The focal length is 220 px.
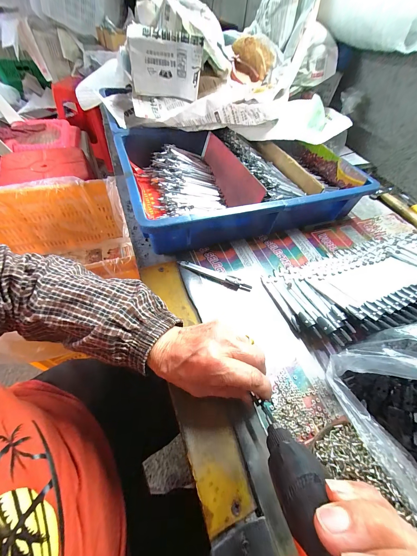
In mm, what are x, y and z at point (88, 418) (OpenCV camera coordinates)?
(-171, 200, 311)

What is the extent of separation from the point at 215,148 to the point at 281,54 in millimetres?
264

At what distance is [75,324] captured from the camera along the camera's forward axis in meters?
0.230

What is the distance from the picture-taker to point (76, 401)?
325 mm

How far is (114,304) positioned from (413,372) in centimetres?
30.6

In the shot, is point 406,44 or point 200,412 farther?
point 406,44

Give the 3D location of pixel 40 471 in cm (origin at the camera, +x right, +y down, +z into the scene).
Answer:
(-14.9, 17.1, 19.3)

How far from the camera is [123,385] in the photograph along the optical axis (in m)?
0.397

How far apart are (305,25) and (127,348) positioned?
65.1 cm

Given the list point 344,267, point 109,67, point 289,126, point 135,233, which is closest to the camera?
point 344,267

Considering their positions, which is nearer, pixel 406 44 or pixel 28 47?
pixel 406 44

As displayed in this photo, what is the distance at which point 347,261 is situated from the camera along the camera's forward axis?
35.3cm

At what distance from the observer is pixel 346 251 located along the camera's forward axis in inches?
14.97

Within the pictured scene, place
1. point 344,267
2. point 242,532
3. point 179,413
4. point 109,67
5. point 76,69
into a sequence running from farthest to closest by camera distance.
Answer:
point 76,69 → point 109,67 → point 344,267 → point 179,413 → point 242,532

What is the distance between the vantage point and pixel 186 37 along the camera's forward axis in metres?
0.389

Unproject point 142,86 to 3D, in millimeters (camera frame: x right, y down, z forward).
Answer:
(-139, -405, 459)

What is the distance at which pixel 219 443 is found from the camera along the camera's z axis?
210 millimetres

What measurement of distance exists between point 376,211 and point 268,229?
0.924 ft

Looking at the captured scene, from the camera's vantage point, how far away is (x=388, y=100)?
1.614ft

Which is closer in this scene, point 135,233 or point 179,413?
point 179,413

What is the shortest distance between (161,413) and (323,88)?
2.624ft

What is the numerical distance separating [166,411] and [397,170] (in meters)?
0.731

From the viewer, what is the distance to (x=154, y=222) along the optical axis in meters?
0.282
